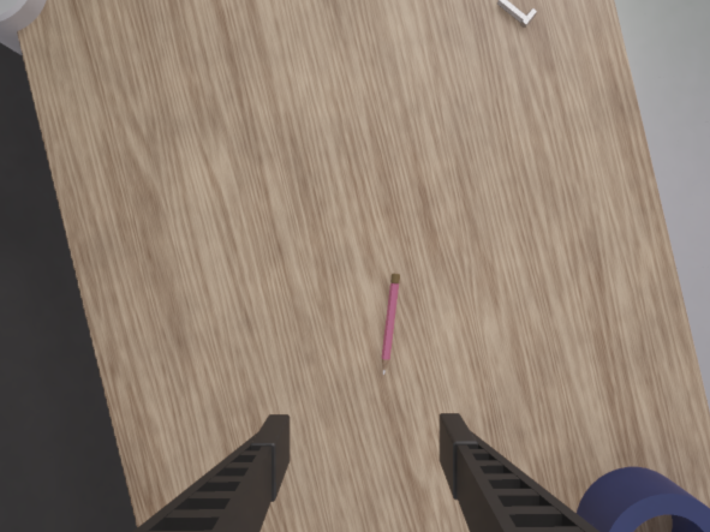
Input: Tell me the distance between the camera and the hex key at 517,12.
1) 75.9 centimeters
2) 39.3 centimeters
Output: 2
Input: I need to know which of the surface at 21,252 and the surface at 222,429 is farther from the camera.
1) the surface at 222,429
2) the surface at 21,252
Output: 2
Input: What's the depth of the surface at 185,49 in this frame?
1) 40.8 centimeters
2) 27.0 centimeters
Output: 1
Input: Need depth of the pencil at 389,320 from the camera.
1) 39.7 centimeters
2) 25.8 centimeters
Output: 1
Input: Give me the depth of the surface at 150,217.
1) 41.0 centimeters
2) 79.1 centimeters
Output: 1
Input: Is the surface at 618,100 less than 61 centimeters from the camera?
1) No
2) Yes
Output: 2
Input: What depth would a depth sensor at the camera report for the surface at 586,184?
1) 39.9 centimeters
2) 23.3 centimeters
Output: 1
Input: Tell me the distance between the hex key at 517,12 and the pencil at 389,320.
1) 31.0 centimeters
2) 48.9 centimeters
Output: 1
